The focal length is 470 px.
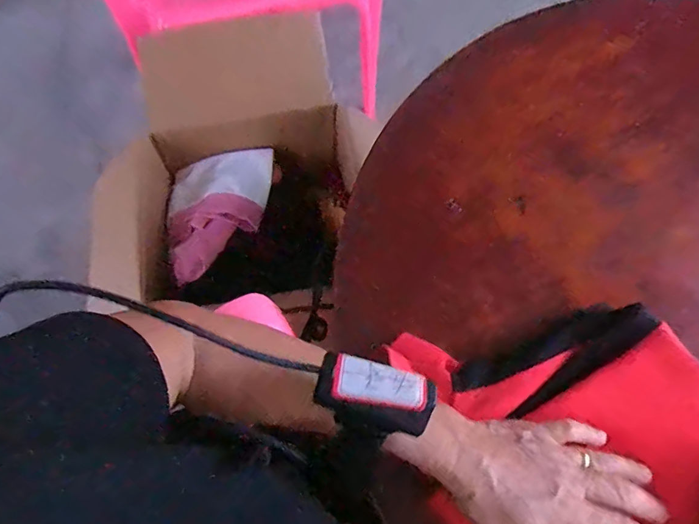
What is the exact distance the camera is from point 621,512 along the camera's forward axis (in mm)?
325

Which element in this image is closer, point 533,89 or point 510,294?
point 510,294

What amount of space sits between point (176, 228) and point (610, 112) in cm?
60.4

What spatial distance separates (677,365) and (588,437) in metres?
0.084

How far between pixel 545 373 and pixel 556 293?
0.296 feet

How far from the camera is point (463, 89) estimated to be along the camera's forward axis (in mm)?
532

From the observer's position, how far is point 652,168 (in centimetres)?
51.3

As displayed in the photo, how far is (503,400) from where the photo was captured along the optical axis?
0.380m

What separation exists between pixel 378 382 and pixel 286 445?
8.8 centimetres

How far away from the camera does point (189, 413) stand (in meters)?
0.294

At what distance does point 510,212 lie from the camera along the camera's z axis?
47.9 centimetres

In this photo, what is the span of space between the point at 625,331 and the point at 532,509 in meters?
0.170

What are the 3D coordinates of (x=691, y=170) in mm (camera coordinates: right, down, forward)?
(346, -93, 513)

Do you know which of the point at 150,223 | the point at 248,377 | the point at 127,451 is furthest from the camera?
the point at 150,223

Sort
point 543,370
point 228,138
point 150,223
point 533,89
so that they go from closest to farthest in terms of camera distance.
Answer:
point 543,370 < point 533,89 < point 150,223 < point 228,138

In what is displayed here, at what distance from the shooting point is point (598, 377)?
0.383 metres

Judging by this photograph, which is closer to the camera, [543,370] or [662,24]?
[543,370]

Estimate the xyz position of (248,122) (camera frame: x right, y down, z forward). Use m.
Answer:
(-0.177, -0.244, 0.808)

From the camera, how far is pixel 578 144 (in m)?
0.521

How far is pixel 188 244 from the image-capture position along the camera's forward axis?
718 mm

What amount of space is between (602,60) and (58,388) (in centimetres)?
63.0

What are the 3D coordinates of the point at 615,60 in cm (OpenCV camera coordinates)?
(30.2, -23.0, 56.8)

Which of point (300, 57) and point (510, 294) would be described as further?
point (300, 57)
